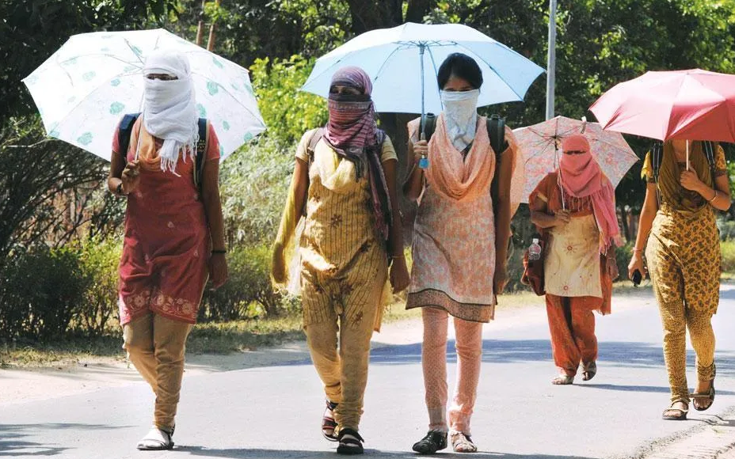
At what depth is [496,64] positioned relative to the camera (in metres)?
8.48

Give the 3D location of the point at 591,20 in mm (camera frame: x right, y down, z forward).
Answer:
(5364, -5022, 30721)

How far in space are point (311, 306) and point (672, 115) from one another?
8.98ft

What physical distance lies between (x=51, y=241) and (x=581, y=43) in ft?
53.2

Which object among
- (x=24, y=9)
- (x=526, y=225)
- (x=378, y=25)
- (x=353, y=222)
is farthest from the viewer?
(x=526, y=225)

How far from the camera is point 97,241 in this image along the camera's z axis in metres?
16.4

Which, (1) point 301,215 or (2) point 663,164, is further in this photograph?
(2) point 663,164

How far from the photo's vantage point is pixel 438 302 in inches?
263

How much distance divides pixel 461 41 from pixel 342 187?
225cm

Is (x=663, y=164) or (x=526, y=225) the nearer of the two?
(x=663, y=164)

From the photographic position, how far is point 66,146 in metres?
15.8

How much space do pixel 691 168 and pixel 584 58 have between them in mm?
24352

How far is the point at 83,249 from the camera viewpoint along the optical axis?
14720 mm

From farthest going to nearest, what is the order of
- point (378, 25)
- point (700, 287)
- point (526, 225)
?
1. point (526, 225)
2. point (378, 25)
3. point (700, 287)

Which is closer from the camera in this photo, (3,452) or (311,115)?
(3,452)

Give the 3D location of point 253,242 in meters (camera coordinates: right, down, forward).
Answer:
(-1.83, 0.21, 20.69)

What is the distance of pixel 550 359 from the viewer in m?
12.3

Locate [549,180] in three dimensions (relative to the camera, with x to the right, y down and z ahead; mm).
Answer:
(1434, -391, 10114)

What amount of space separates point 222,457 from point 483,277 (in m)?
1.64

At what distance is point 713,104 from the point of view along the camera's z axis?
7843 mm

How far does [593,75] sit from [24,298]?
22408 mm

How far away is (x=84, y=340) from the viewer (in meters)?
13.5

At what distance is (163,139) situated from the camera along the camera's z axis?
6699 mm
